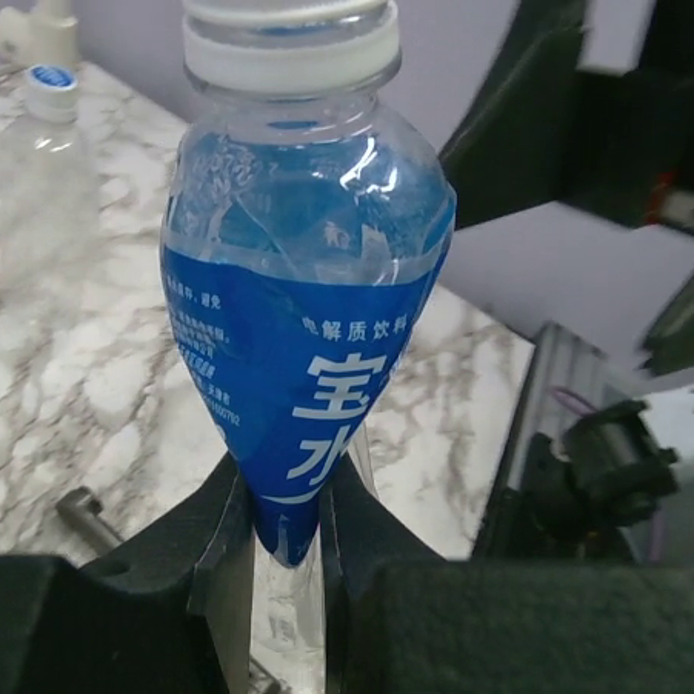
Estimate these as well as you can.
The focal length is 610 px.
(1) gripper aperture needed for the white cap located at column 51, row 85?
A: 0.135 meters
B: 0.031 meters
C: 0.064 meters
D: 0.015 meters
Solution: B
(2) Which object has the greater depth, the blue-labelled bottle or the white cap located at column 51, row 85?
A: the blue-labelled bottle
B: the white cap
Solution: B
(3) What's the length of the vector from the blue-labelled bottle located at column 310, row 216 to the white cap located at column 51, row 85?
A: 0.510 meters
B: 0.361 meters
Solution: B
